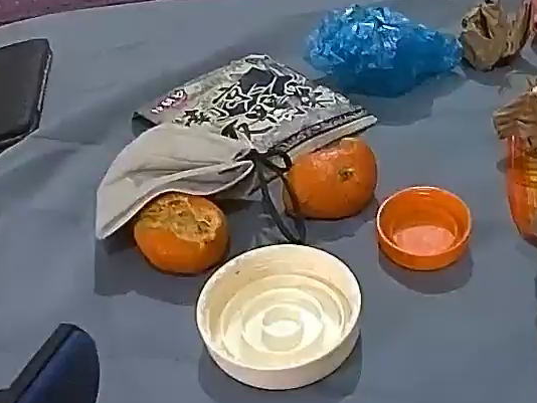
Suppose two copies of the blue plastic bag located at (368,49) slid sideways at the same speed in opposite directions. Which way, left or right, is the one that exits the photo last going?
Left.
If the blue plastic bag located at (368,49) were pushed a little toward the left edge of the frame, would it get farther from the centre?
No.
